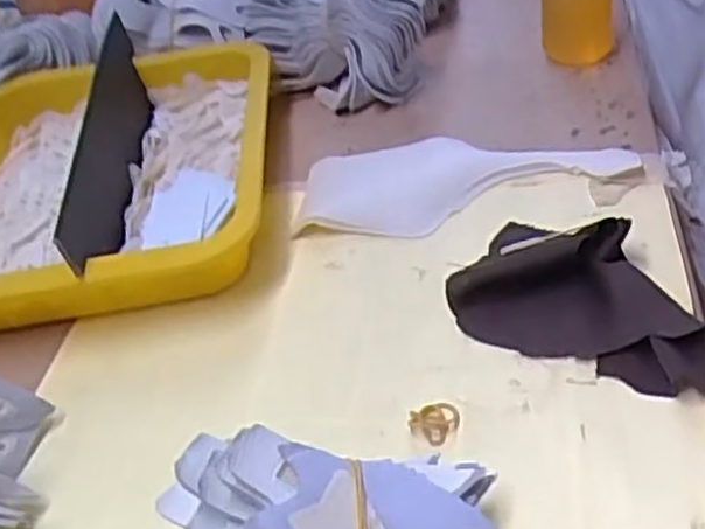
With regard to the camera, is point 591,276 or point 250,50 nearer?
point 591,276

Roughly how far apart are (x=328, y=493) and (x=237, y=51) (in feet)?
1.261

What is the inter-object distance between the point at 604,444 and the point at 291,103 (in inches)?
14.29

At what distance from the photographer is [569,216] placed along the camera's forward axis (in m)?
0.463

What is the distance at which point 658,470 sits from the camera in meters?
0.328

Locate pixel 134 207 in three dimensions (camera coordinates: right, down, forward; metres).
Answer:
(-0.123, -0.033, 0.514)

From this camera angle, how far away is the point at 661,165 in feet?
1.602

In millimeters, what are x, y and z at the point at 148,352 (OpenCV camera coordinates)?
(-99, 43, 441)

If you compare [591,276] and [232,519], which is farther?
[591,276]

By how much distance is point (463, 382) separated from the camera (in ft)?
1.273

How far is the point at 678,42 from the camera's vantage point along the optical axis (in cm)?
78.6

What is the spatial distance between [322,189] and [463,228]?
9.0 cm

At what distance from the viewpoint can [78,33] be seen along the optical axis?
2.190 feet

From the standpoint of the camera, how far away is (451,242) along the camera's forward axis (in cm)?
46.2

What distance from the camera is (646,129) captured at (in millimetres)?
518

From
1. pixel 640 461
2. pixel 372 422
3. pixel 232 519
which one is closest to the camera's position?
pixel 232 519

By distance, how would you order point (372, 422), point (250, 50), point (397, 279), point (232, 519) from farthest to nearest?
1. point (250, 50)
2. point (397, 279)
3. point (372, 422)
4. point (232, 519)

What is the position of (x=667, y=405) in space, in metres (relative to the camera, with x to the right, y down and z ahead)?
(0.133, 0.060, 0.350)

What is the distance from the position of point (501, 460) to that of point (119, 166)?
1.016 feet

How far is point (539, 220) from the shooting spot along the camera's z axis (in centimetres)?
46.7

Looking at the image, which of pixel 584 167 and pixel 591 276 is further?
pixel 584 167

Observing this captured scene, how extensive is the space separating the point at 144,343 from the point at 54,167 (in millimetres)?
184

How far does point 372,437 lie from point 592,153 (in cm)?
22.8
